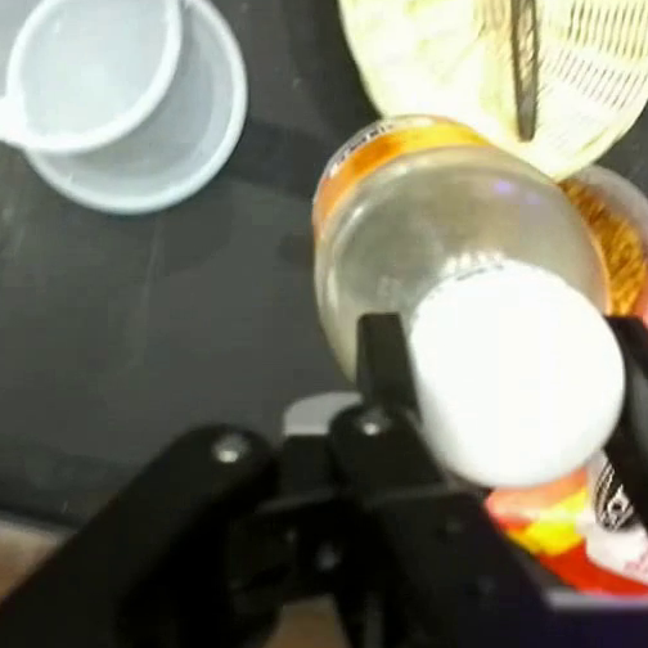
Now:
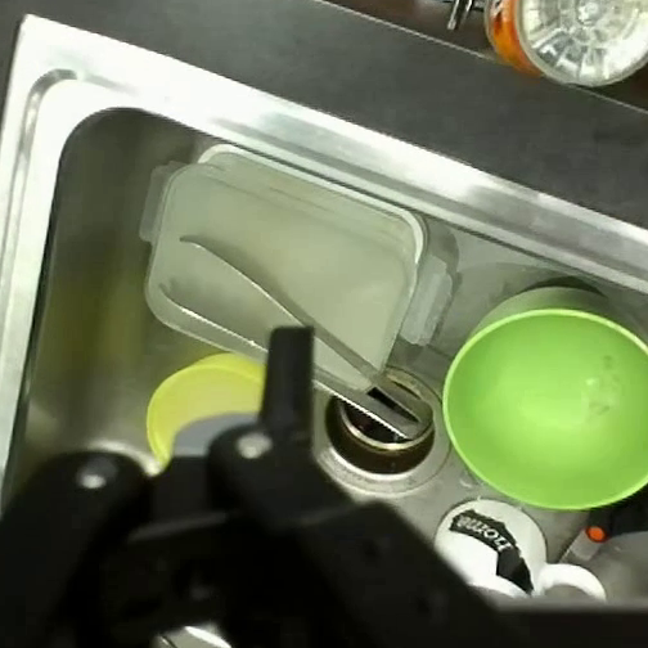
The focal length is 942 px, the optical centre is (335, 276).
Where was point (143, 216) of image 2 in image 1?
out of view
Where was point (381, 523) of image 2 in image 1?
on the gripper
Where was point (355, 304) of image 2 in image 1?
out of view
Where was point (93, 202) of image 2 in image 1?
out of view
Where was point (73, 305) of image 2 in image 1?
out of view
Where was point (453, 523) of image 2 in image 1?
out of view
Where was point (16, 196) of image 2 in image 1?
out of view
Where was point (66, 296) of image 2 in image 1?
out of view
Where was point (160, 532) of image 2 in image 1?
on the gripper
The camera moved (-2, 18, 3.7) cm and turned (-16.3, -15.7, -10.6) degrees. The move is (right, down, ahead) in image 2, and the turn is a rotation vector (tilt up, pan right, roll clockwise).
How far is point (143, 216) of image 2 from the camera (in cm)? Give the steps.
Same point in image 1: out of view, so can't triangulate
Estimated depth: about 66.5 cm
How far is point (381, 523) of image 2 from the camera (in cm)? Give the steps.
Same point in image 1: it moves with the camera, so can't triangulate
Estimated depth: about 9.8 cm
